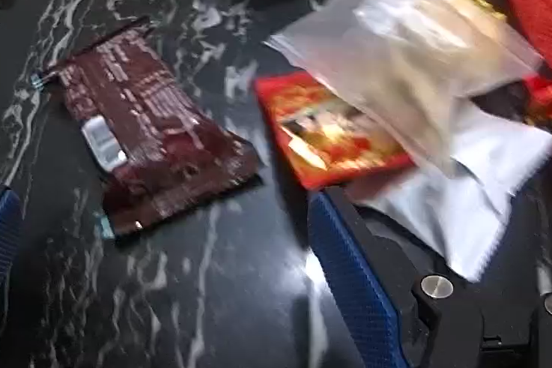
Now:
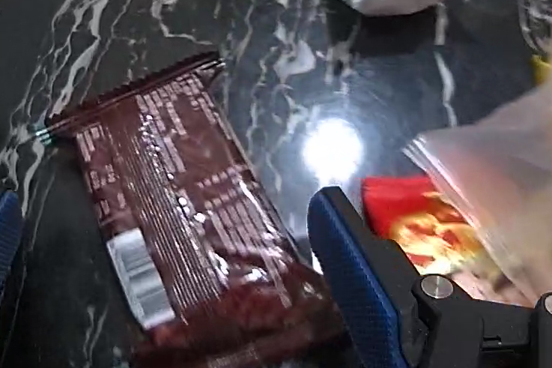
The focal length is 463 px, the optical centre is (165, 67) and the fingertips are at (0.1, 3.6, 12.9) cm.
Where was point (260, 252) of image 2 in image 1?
[177, 115]
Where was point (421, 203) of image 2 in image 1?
[293, 81]
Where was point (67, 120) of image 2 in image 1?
[53, 70]
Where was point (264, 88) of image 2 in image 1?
[185, 39]
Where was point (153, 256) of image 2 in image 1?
[112, 130]
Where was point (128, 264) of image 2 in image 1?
[96, 136]
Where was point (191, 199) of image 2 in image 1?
[132, 93]
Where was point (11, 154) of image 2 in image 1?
[16, 107]
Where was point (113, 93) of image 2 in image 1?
[83, 51]
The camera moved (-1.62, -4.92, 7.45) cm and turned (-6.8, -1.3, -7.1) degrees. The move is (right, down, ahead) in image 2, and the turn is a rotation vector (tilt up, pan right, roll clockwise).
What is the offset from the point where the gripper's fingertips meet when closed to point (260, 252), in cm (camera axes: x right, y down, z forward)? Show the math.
Match in image 1: (177, 115)
Lens distortion: noticeable, but triangulation still works here
Corrected for the turn = (177, 115) rotated by (6.8, 1.3, 7.1) degrees = (185, 62)
Parallax in y = 62 - 252 = -190 px
Pixels from centre = 62 - 67 = -5 px
Depth = (focal length * move down - pixels from centre * move ahead) / parallax = (463 * (-4.92) - (-5) * 7.45) / (-190) = (-2277.96 - (-37.25)) / (-190) = -2240.71 / (-190) = 11.8 cm
Right of the camera ≈ 2.6 cm
Down from the camera ≈ 5.1 cm
Offset = (right, down, depth) - fingertips = (2.6, 5.1, 11.8) - (0.1, 3.6, 12.9) = (2.5, 1.5, -1.1) cm
Would closing now pinch that exact spot? maybe
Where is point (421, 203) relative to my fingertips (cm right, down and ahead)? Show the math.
Match in image 1: (293, 81)
Lens distortion: too large to triangulate
Estimated depth ≈ 11.8 cm
Right of the camera ≈ 7.6 cm
Down from the camera ≈ 4.0 cm
Offset = (right, down, depth) - fingertips = (7.6, 4.0, 11.8) - (0.1, 3.6, 12.9) = (7.5, 0.4, -1.1) cm
Would closing now pinch that exact spot? no
